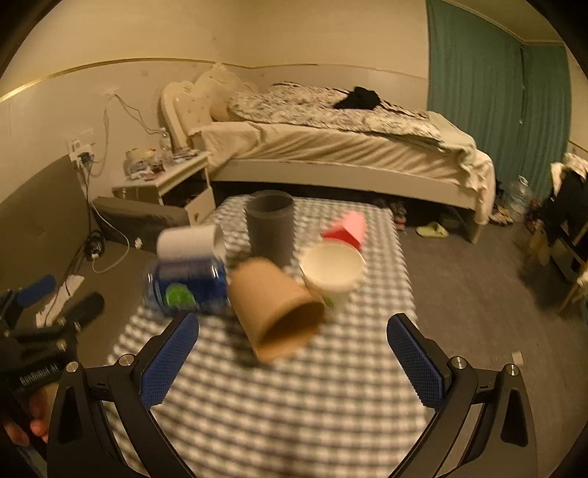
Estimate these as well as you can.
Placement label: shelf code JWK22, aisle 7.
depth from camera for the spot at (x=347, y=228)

about 32.2 cm

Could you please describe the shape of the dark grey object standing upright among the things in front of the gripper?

Roughly cylindrical

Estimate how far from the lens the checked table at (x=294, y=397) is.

about 19.6 cm

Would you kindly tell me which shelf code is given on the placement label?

The shelf code on the placement label is JWK22.

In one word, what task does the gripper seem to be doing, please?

Grasping

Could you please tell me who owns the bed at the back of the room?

I'm afraid the photo can't tell us who owns the bed.

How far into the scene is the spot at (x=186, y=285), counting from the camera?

about 24.7 cm

